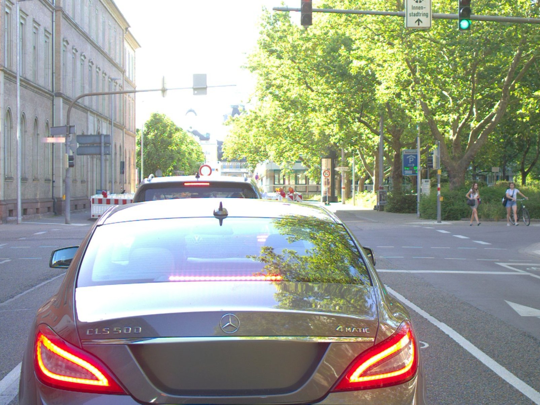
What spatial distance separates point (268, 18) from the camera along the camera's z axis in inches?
2797

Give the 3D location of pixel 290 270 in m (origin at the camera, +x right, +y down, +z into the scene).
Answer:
(0.10, 0.31, 5.35)

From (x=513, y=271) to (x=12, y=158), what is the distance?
27.1 m

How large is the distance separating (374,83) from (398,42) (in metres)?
13.9

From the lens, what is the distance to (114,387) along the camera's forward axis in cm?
458

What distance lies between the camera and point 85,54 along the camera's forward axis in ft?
205

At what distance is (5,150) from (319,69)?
30.4 metres

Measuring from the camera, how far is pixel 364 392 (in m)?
4.61

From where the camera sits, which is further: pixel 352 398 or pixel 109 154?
pixel 109 154

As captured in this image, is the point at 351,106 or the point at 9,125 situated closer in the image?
the point at 9,125

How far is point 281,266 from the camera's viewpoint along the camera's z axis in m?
5.36

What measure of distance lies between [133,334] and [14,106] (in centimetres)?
4120

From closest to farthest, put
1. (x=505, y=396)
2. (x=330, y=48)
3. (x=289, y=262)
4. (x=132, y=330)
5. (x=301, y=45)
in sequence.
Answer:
(x=132, y=330), (x=289, y=262), (x=505, y=396), (x=330, y=48), (x=301, y=45)

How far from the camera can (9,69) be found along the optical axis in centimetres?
4408

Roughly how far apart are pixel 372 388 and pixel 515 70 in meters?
50.2

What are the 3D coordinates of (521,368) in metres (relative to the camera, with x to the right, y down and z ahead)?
(2.14, 1.40, 9.86)

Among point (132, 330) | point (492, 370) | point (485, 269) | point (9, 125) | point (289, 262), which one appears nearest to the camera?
point (132, 330)

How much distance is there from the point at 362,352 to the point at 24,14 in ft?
145

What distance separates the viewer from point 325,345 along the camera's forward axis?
4.59 metres

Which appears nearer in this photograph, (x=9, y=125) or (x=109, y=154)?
(x=9, y=125)

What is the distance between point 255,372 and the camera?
457cm

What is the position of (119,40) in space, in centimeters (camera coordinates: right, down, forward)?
(-1001, -1073, 7683)

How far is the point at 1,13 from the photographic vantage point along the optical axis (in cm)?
4403
